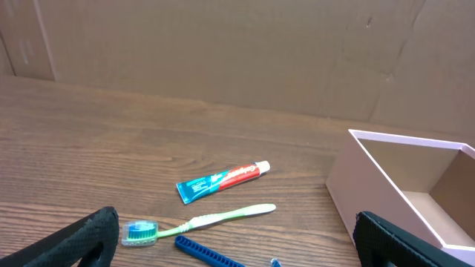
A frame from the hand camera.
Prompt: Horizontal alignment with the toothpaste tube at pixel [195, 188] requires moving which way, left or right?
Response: For the toothpaste tube at pixel [195, 188], it's left.

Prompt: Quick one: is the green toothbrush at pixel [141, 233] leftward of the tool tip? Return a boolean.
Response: true

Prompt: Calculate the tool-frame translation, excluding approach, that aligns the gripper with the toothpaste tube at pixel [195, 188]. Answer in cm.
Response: Go 5.9 cm to the left and 13.9 cm down.

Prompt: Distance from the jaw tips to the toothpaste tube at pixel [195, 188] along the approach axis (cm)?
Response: Roughly 19.1 cm.

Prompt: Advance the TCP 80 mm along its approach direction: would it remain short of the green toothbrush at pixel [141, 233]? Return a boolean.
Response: true

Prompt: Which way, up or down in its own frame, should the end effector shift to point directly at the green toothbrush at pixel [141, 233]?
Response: It's down in the gripper's frame.

